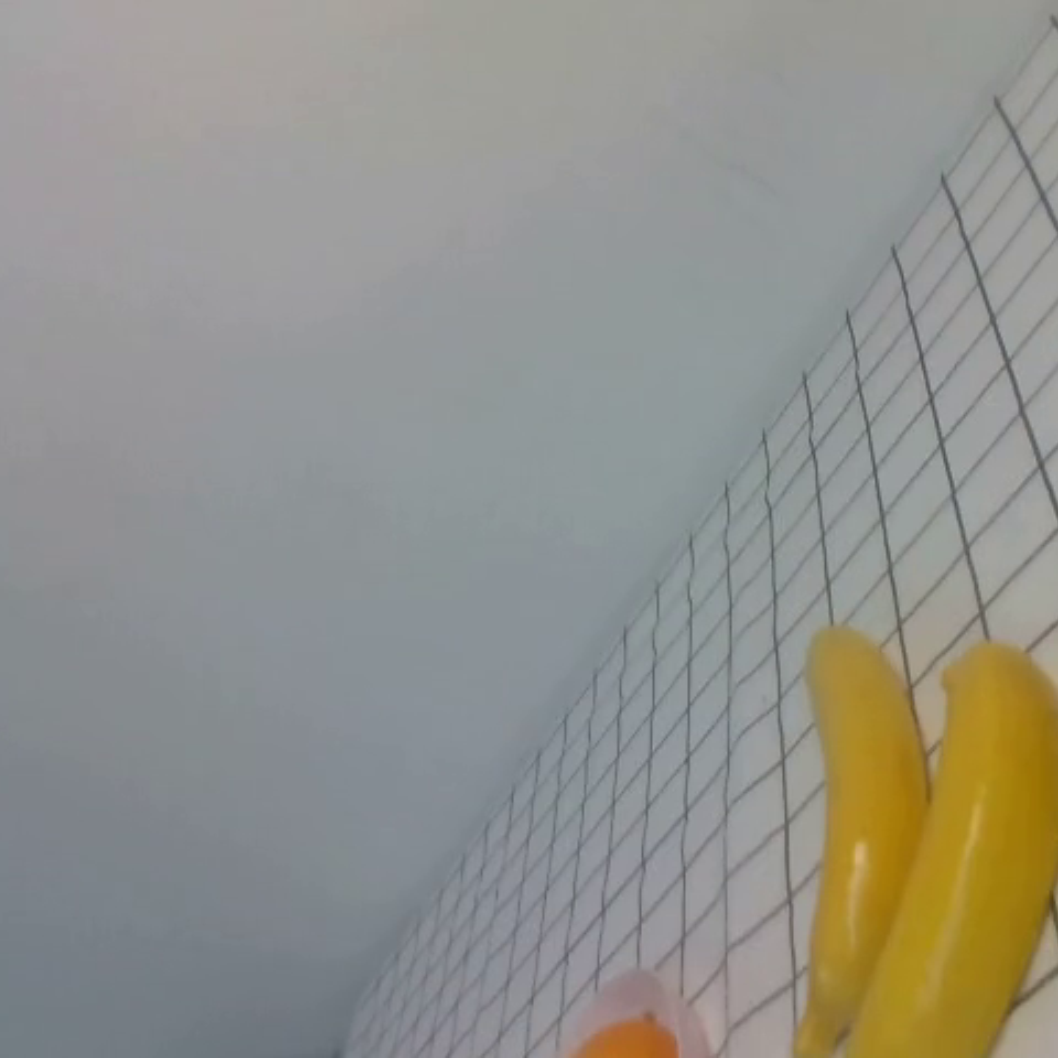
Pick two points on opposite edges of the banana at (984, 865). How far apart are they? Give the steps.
Real size ≈ 4.1 cm
Edges: (919, 849), (1051, 883)
Apparent size = √((1051 − 919)² + (883 − 849)²) = 136 px
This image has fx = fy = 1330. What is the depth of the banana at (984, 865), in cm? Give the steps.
Depth = focal length × real size / apparent size = 1330 × 4.1 / 136 = 40.1 cm
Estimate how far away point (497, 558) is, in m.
0.909
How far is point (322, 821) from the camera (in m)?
1.071
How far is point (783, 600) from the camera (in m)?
0.722
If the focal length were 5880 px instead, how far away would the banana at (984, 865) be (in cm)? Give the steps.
Depth = focal length × real size / apparent size = 5880 × 4.1 / 136 = 177.3 cm
